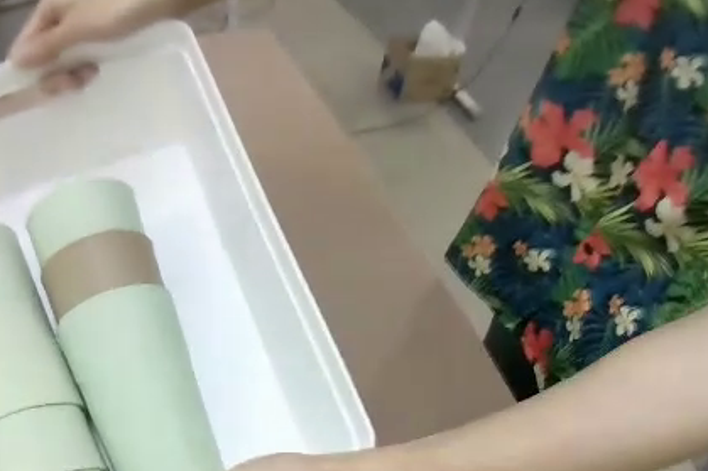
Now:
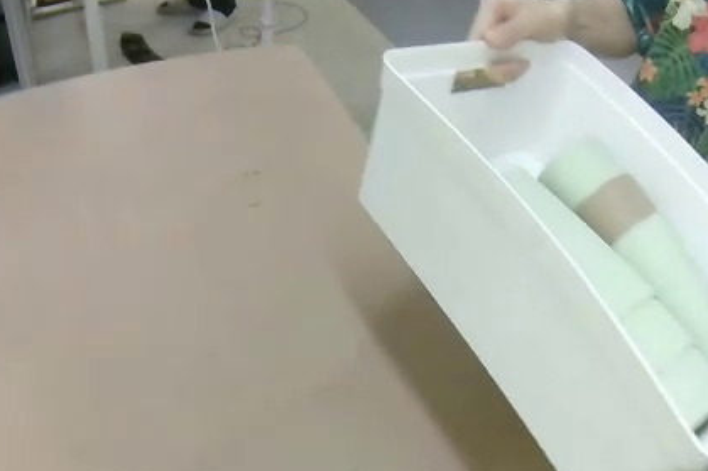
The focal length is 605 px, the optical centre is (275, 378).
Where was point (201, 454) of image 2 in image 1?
hidden
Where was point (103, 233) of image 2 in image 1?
hidden
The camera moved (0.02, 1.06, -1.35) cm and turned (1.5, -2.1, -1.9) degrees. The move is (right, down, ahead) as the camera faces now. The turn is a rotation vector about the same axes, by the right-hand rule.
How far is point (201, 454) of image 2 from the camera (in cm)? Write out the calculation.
Same point in image 1: hidden, so can't triangulate
Estimated depth ≈ 55.8 cm
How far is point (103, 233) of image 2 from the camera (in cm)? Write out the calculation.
Same point in image 1: hidden, so can't triangulate
Estimated depth ≈ 68.8 cm
